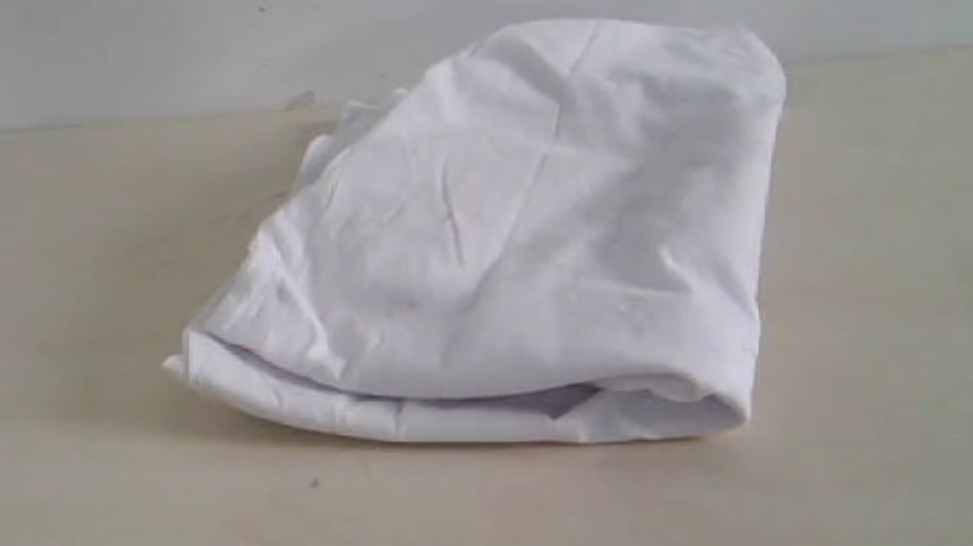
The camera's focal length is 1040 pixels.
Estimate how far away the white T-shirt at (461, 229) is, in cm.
43.4
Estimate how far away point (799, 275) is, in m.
0.45
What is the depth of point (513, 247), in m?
0.43
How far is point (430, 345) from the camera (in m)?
0.41
